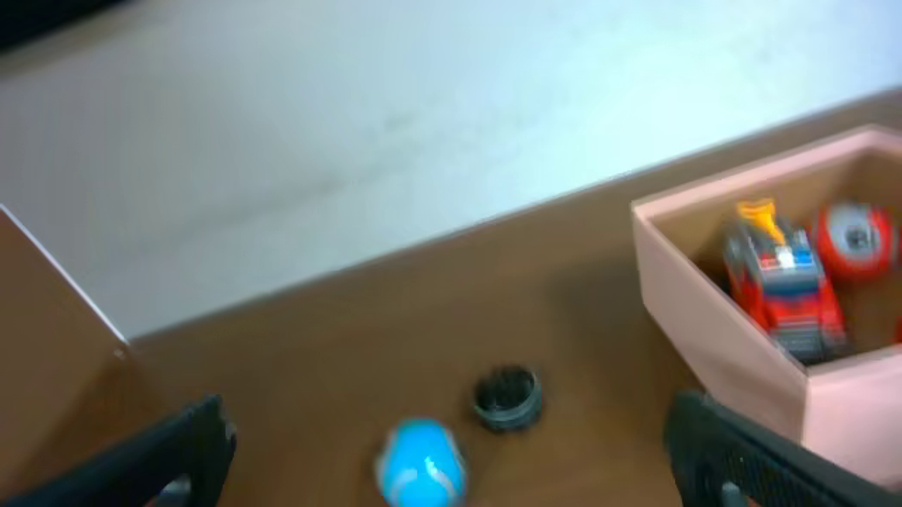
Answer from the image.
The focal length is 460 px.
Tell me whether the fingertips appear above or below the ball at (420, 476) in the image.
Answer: In the image, the fingertips are above the ball at (420, 476).
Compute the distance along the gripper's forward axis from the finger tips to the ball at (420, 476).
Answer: Still 125 mm.
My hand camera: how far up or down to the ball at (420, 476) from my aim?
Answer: About 180 mm down.
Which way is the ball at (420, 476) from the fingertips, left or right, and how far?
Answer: It comes to 19 mm to the left.
